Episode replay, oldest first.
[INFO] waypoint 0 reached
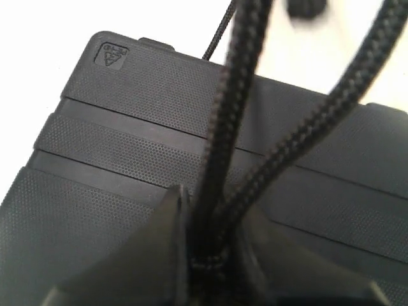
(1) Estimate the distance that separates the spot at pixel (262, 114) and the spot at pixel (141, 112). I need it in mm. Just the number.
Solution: 83
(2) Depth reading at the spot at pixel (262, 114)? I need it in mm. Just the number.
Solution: 215
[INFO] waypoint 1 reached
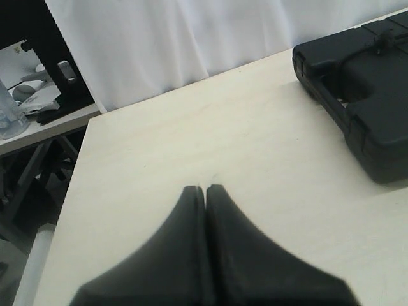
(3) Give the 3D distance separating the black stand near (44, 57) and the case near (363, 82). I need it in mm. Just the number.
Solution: 669
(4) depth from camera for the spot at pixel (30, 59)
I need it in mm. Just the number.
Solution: 1052
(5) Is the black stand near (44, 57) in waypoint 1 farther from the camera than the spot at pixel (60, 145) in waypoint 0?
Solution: Yes.
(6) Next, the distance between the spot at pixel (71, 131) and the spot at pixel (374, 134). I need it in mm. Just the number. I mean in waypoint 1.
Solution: 618
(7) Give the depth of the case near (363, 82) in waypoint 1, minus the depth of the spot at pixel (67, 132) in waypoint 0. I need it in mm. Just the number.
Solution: 185
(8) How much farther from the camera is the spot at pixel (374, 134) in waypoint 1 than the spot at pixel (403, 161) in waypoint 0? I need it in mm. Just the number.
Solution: 103
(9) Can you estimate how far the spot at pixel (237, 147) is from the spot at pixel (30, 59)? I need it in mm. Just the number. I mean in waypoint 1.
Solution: 911
